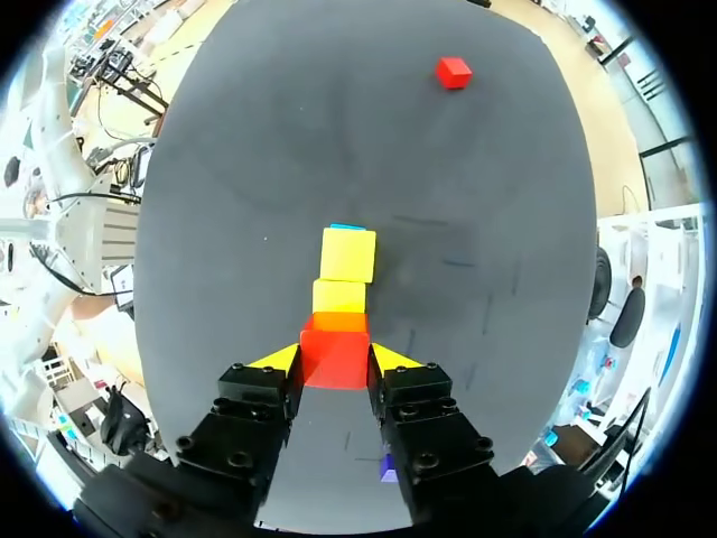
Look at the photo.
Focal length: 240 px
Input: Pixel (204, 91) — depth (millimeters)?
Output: 234 mm.
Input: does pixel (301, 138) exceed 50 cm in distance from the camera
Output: No.
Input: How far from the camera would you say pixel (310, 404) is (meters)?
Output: 0.232 m.
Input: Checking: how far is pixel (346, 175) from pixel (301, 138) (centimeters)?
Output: 6.5 cm.
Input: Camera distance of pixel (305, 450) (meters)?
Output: 0.236 m.
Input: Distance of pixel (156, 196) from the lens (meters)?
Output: 0.242 m.
